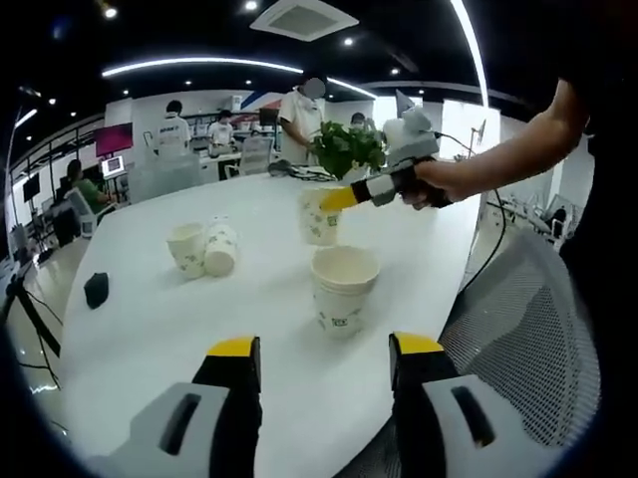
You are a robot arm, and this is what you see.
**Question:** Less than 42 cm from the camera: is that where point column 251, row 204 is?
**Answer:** no

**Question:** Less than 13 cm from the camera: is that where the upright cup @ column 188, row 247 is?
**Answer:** no

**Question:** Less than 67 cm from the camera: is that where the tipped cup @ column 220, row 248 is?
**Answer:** yes

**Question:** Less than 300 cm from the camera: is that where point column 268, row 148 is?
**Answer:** yes

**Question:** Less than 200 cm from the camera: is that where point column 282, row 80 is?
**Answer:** no

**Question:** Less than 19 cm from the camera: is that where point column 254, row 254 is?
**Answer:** no

